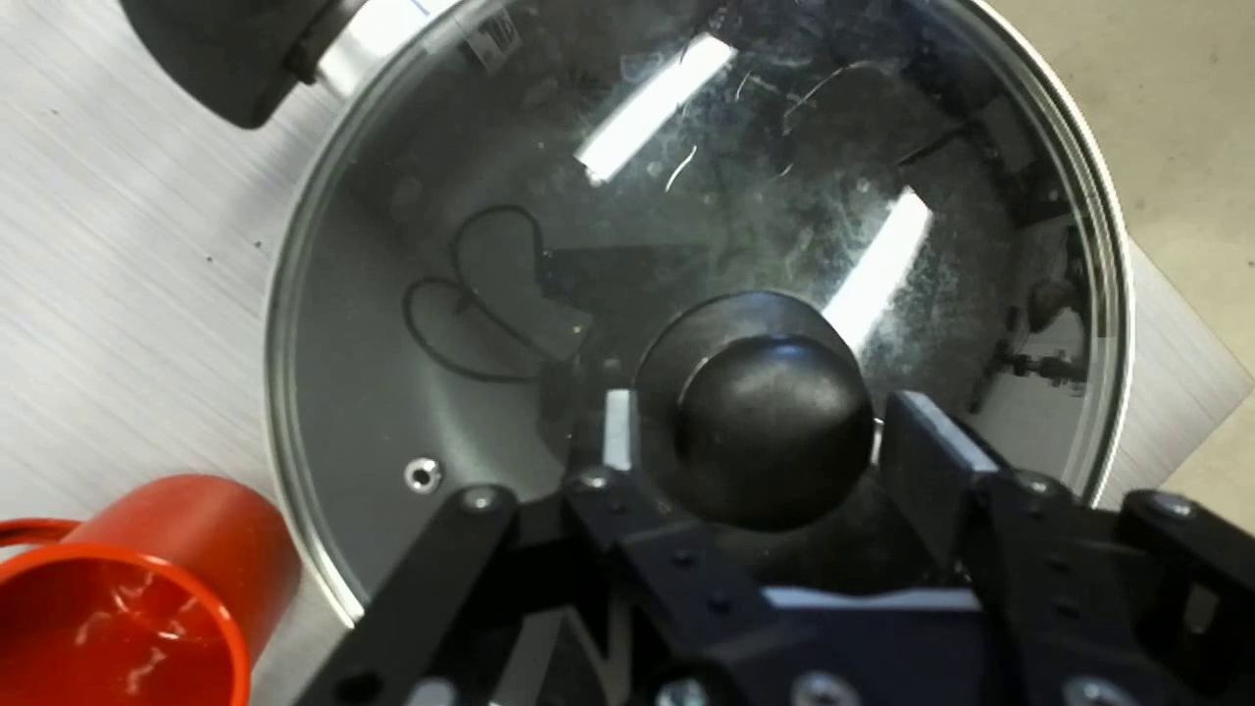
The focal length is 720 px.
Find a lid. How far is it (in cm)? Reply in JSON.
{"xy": [633, 184], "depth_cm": 19.7}
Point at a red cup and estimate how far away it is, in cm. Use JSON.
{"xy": [145, 599], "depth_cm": 30.9}
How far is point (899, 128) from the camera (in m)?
0.201
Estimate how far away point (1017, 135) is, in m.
0.202
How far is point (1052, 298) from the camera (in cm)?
21.2
